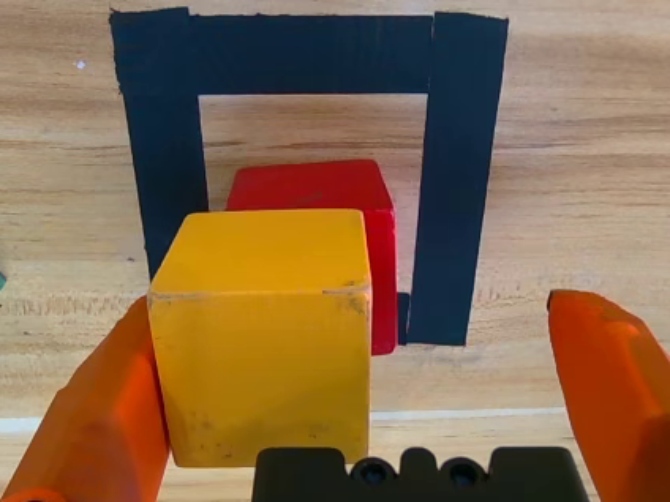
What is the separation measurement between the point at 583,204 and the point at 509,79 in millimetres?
46

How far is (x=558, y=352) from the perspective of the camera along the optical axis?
0.458ft

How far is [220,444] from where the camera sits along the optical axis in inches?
4.59

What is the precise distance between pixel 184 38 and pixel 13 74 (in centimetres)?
4.6

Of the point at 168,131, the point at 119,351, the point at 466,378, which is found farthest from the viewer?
the point at 466,378

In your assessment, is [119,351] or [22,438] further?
[22,438]

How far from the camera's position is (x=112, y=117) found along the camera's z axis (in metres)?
0.17

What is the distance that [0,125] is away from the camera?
17.0 centimetres

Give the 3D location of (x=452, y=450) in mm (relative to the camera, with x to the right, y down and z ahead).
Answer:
(44, 74, 226)

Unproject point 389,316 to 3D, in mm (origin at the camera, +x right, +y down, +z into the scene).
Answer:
(14, 16, 154)

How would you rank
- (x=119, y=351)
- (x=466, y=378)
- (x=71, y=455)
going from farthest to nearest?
1. (x=466, y=378)
2. (x=119, y=351)
3. (x=71, y=455)

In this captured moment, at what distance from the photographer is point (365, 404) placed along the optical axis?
0.11 meters

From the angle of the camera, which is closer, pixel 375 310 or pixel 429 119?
pixel 375 310

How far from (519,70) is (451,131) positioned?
0.02 metres

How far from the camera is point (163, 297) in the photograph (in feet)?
0.35

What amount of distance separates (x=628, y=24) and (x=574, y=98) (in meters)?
0.02

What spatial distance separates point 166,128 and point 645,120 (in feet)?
0.44

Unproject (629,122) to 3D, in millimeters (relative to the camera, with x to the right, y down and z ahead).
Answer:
(84, -37, 176)

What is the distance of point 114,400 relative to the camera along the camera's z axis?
3.92 inches

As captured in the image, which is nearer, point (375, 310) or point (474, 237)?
point (375, 310)

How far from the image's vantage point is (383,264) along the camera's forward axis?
0.15 m

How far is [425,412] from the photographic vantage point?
0.715 feet
